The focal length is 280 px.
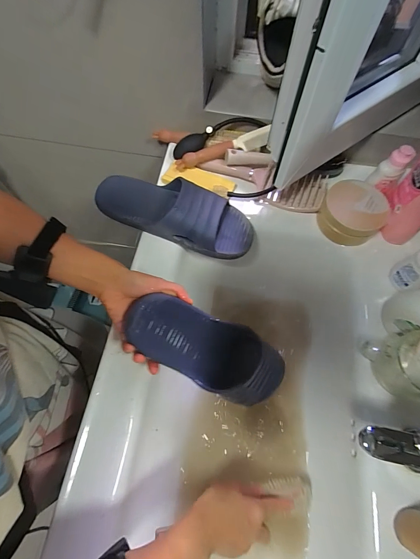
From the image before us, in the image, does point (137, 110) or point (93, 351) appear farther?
point (93, 351)

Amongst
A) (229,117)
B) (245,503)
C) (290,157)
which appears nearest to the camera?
(245,503)

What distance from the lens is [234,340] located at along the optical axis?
39.3 centimetres

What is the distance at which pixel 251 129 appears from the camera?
1.777 ft

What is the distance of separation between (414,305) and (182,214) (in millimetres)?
348

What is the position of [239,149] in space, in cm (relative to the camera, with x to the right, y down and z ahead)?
(5.3, -23.8, 51.4)

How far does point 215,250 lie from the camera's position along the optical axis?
47.5cm

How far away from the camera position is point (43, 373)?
403 millimetres

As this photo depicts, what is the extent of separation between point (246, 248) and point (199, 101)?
0.338 meters

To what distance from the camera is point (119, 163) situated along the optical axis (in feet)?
2.256

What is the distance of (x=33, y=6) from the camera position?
1.481 feet

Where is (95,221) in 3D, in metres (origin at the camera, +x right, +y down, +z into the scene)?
(-0.313, -0.158, 0.768)

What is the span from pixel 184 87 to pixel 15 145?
1.436 feet

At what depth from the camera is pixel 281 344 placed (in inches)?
21.37

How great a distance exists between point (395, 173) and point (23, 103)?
0.753 metres

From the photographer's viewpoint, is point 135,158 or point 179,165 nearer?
point 179,165

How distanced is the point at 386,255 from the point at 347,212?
129 millimetres

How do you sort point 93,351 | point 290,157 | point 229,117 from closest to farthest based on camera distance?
point 290,157, point 229,117, point 93,351

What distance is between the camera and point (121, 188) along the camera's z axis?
1.647 feet

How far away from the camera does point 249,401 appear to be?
427 mm

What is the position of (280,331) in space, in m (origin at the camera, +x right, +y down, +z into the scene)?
(0.138, 0.103, 0.552)

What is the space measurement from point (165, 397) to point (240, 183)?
420 millimetres
